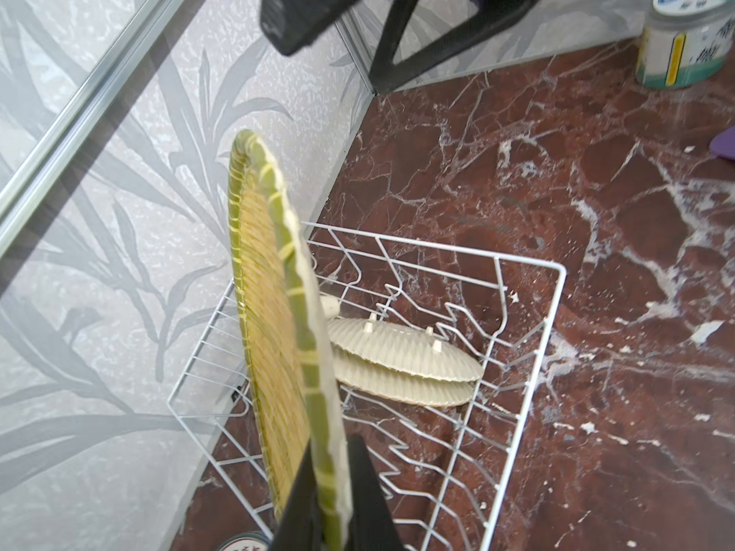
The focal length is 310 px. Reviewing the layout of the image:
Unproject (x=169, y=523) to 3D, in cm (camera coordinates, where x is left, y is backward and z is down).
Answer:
(35.3, -51.9, 41.3)

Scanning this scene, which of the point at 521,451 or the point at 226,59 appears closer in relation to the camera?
the point at 521,451

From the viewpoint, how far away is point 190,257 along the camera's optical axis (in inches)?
19.37

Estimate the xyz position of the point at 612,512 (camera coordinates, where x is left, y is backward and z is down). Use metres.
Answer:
(-0.214, -0.295, 0.195)

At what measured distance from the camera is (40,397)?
35.9 cm

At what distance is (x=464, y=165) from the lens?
532 mm

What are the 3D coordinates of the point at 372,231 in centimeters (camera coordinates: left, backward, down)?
(-0.7, -56.5, -7.5)

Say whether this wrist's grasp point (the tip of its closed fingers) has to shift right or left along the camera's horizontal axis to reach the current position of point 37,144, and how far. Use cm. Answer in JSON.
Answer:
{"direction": "left", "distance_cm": 35.1}

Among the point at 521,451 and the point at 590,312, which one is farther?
the point at 590,312

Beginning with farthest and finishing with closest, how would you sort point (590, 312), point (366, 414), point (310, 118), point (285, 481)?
point (310, 118) > point (366, 414) > point (590, 312) > point (285, 481)

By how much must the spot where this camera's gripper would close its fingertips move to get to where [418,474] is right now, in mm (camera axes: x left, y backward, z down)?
(-67, -276, 168)

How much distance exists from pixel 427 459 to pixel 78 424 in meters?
0.473

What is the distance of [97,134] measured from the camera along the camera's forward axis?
0.373m

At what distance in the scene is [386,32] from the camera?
175 mm

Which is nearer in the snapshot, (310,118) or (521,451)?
(521,451)

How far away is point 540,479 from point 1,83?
68.8 cm

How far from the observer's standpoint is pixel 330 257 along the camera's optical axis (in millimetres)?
588

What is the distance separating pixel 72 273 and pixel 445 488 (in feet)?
1.714

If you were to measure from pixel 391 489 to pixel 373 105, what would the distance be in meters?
0.710

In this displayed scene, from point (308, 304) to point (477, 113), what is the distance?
1.991 ft

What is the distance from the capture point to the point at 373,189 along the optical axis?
610mm

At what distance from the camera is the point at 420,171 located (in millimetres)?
573

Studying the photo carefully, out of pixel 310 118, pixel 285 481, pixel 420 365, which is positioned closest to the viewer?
pixel 285 481

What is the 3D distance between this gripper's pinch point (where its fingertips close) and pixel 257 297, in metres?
0.093

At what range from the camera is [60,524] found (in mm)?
393

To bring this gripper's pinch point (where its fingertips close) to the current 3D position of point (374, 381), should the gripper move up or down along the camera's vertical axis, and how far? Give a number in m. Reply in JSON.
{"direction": "down", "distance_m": 0.036}

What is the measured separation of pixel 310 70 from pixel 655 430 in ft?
2.424
